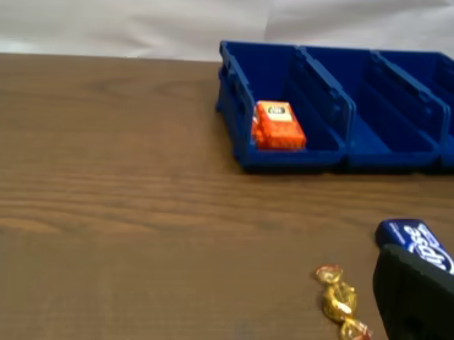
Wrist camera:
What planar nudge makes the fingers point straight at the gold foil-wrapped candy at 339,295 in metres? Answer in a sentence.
To line the gripper up with the gold foil-wrapped candy at 339,295, it should move 0.107 m right and 0.159 m down.
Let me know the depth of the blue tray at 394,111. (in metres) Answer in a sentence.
The camera sees the blue tray at 394,111 at a depth of 0.444 m.
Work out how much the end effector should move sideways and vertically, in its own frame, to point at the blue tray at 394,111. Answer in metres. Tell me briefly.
It's 0.225 m right and 0.116 m down.
